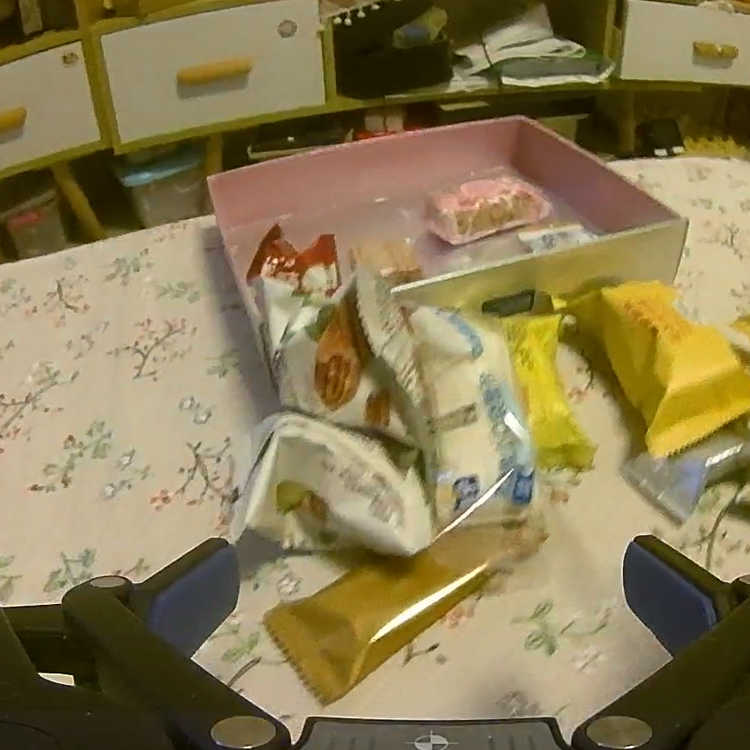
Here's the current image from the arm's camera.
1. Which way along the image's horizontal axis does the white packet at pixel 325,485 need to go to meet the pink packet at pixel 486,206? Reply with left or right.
Right
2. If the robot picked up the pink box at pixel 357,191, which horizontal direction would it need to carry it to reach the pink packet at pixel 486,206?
Right
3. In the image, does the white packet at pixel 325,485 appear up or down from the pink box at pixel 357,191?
Down
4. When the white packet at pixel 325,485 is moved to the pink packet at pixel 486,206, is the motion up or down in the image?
Up
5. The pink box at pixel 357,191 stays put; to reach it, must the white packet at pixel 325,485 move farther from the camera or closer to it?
Farther
